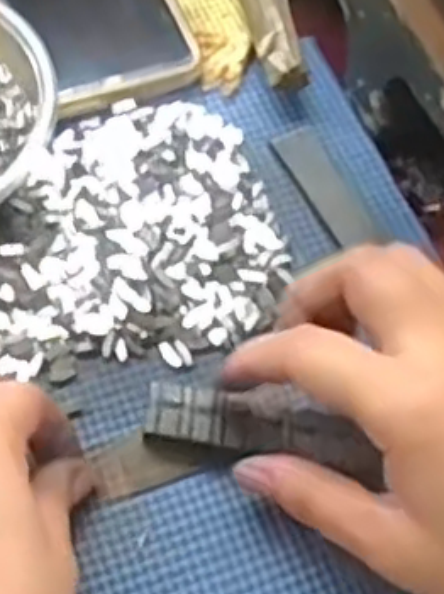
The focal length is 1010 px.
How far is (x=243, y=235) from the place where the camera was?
392 mm

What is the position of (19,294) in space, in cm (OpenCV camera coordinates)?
(-7.4, -0.1, 36.5)

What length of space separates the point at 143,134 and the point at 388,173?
0.336 ft

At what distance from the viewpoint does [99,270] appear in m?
0.373

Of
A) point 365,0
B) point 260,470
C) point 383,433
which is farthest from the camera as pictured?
point 365,0

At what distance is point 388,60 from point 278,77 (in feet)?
0.146

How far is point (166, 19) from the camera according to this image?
1.409ft

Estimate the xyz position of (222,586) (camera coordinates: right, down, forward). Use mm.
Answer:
(0, 95, 338)

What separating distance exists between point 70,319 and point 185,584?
10.0cm

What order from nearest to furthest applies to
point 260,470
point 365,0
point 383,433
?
point 383,433
point 260,470
point 365,0

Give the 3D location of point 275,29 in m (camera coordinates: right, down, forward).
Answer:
(0.022, -0.111, 0.419)

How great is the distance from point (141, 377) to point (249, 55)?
0.152m

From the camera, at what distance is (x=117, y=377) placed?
1.190ft

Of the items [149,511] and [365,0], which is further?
[365,0]

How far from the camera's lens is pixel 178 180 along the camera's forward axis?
396mm

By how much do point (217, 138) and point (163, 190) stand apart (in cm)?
3.7

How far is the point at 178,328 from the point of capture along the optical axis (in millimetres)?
372

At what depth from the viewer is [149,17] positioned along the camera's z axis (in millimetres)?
429

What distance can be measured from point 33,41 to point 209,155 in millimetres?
85

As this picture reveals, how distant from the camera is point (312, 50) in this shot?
1.453 ft

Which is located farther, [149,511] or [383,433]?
[149,511]

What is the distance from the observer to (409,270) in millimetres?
325
